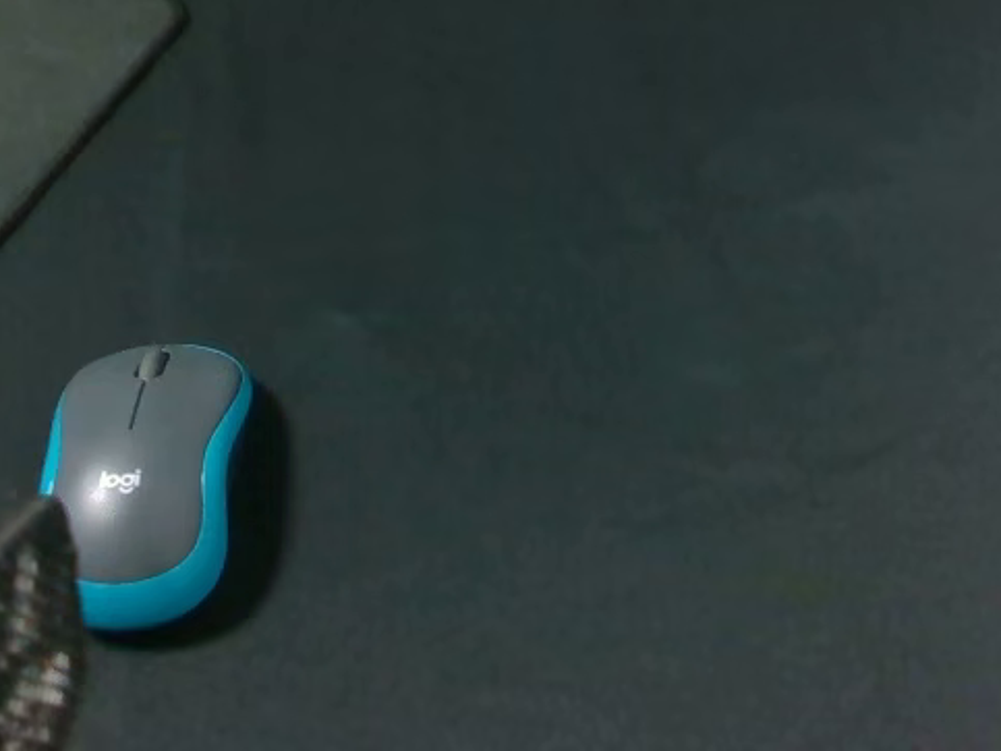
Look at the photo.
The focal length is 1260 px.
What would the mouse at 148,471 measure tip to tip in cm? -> 8.7 cm
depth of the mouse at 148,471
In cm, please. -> 36.5 cm
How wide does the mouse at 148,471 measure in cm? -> 5.5 cm
